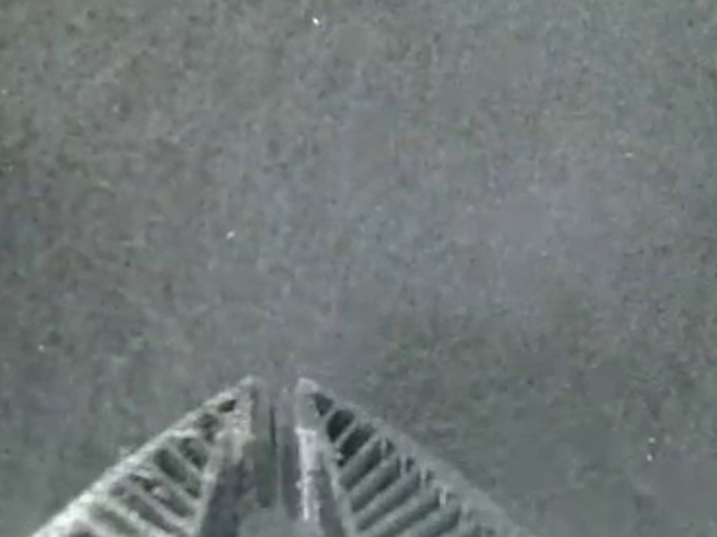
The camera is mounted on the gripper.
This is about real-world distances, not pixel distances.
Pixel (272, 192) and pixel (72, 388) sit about 5 centimeters from each other.
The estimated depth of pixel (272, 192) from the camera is 16 centimeters.
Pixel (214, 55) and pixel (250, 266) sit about 4 centimeters from each other.
